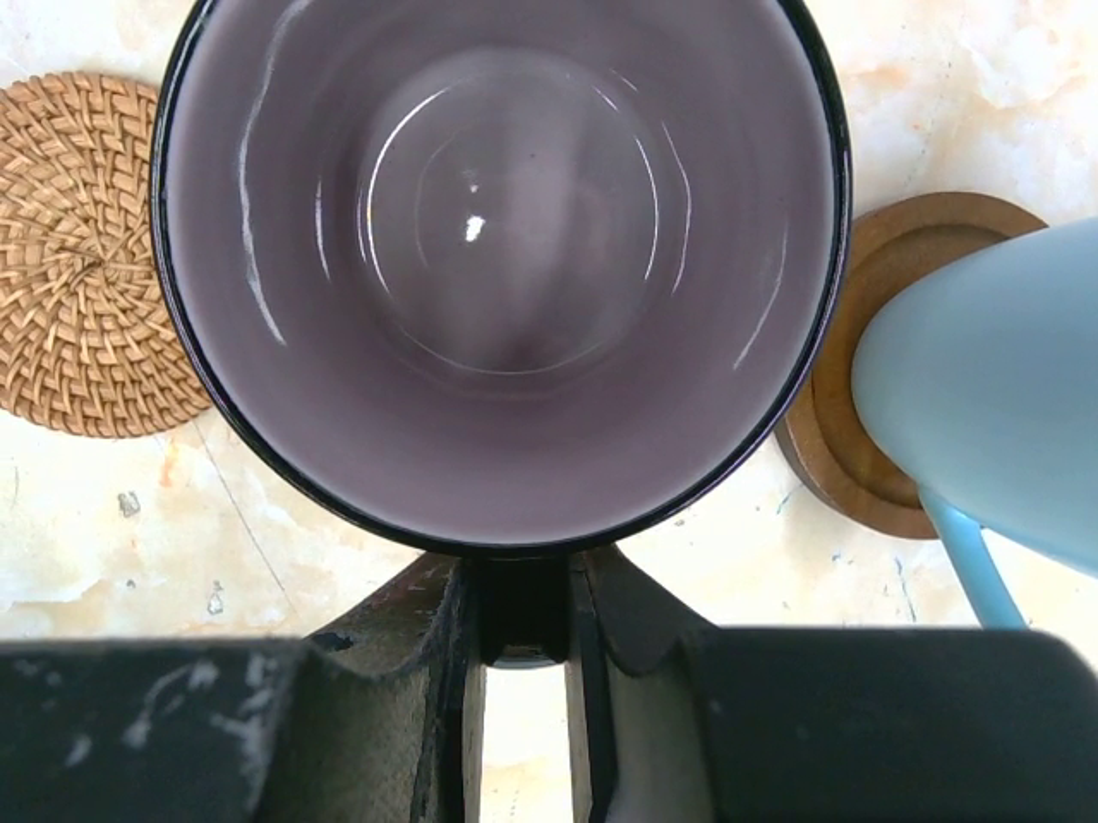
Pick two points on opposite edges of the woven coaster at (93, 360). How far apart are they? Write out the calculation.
Physical size ≈ 9.7 cm
Edge pixels: (104, 78), (104, 436)
Size in pixels = 436 − 78 = 358 px
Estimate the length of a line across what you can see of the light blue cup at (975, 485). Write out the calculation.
Physical size ≈ 9.2 cm
Edge pixels: (975, 254), (975, 611)
Size in pixels = 611 − 254 = 357 px
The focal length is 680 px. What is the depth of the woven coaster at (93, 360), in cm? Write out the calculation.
Depth = focal length × physical size / size in pixels = 680 × 9.7 / 358 = 18.4 cm
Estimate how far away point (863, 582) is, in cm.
22.8
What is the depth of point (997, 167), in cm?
21.4
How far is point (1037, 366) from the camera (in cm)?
12.8
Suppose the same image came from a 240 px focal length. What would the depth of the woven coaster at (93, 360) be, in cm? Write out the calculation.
Depth = focal length × physical size / size in pixels = 240 × 9.7 / 358 = 6.5 cm
